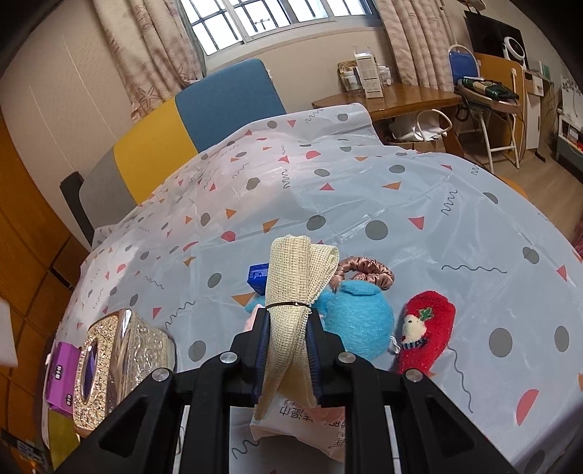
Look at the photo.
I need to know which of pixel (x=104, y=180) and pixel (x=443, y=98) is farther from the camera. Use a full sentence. Of pixel (x=104, y=180) and pixel (x=443, y=98), the more distant from the viewpoint is pixel (x=104, y=180).
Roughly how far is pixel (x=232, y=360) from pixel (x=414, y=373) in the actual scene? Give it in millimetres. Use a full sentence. The Euclidean distance from pixel (x=232, y=360) to pixel (x=414, y=373) measures 66 millimetres.
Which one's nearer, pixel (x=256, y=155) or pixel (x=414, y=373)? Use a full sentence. Of pixel (x=256, y=155) and pixel (x=414, y=373), nearest the camera position is pixel (x=414, y=373).
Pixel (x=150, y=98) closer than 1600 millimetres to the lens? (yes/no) Yes.
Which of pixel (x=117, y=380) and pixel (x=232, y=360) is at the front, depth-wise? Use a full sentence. Between pixel (x=117, y=380) and pixel (x=232, y=360), the one more in the foreground is pixel (x=232, y=360).
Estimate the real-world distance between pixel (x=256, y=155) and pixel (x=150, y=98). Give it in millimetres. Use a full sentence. The estimated distance from pixel (x=150, y=98) to pixel (x=256, y=155) is 816 millimetres.
